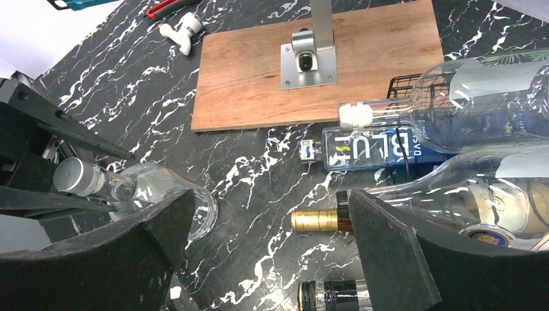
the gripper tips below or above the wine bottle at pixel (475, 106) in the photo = below
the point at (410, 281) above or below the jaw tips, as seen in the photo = below
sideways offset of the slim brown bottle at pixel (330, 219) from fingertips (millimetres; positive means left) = -77
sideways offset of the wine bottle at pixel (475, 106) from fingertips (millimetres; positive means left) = -180
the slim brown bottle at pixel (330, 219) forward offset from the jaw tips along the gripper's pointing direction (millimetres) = 94
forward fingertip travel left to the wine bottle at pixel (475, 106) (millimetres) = 109
